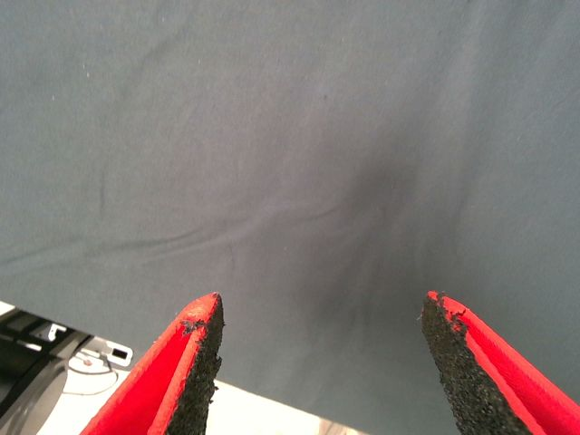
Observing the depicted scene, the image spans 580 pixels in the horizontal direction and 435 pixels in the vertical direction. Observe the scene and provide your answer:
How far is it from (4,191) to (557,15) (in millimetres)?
296

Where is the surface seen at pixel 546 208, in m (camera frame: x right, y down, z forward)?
(0.143, -0.009, 0.194)

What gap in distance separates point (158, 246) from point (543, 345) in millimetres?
251

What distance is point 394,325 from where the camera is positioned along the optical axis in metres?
0.220

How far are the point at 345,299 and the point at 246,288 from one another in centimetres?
6.1

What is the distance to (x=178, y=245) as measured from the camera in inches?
7.95

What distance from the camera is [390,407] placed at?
0.242 metres

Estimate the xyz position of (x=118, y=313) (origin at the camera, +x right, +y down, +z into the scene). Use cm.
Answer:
(-10.9, 5.6, 21.7)

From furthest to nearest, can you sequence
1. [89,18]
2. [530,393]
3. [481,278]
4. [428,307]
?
1. [481,278]
2. [89,18]
3. [428,307]
4. [530,393]

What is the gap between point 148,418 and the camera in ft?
0.214

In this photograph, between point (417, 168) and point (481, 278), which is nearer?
point (417, 168)

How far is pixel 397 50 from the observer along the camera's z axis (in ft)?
0.548

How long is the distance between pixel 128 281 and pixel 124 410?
0.536 feet

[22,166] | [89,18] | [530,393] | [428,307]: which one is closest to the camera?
[530,393]

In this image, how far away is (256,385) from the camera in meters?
0.237

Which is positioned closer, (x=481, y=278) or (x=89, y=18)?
(x=89, y=18)

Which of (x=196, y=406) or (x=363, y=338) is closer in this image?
(x=196, y=406)

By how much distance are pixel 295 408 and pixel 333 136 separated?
0.614ft

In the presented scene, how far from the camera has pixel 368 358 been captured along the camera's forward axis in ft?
0.751

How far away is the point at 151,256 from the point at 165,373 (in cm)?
14.5

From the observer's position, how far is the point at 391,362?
0.230m

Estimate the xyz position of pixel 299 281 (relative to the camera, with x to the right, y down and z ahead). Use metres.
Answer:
(0.004, 0.034, 0.210)

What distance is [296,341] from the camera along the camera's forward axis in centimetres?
22.5
